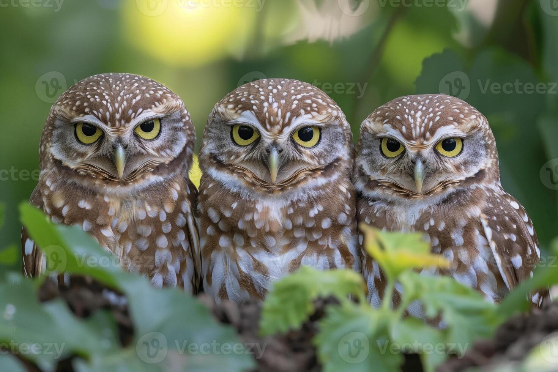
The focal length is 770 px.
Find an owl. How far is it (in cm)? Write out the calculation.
Position in the image: (275, 187)
Endpoints: (256, 298), (292, 80)
Size in pixels = sqrt((292 - 256)^2 + (298 - 80)^2) = 221 px
Actual size: about 10.5 cm
Distance = focal length * actual size / size in pixels = 770 * 10.5 / 221 = 36.6 cm
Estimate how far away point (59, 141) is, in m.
0.362
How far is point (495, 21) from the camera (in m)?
0.439
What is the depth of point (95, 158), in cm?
35.3
